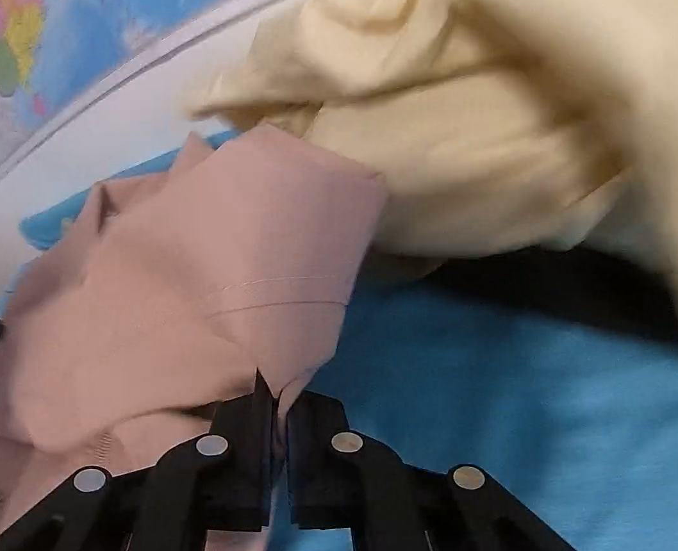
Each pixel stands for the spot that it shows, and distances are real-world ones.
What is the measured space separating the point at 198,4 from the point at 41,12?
0.189m

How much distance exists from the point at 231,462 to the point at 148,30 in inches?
14.08

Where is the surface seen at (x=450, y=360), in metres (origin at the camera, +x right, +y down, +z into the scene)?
(0.062, 0.046, 0.207)

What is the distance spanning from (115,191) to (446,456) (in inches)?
15.14

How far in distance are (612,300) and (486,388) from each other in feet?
0.297

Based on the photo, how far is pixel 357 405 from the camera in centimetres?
20.9

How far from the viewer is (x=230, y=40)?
0.277m

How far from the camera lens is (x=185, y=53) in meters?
0.291

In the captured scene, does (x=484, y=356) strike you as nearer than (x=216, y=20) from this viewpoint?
Yes

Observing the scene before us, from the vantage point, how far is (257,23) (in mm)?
263

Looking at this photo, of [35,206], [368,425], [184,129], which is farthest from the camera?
[35,206]

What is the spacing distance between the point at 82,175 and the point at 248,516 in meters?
0.541

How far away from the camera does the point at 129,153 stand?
0.403m

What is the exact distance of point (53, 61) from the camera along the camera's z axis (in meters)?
0.299

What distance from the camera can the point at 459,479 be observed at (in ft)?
0.216

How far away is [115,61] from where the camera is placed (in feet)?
0.983

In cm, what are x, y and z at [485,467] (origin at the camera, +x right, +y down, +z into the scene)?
(7.4, 9.1, 16.5)

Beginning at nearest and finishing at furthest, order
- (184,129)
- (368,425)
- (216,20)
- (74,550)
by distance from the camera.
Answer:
(74,550) → (368,425) → (216,20) → (184,129)

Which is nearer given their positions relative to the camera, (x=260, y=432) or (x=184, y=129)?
(x=260, y=432)

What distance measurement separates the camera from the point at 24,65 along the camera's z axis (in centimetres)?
29.8

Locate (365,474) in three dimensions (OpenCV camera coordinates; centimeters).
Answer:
(0.6, 3.7, 6.6)

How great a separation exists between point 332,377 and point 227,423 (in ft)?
0.478

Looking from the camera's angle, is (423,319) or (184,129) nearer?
(423,319)
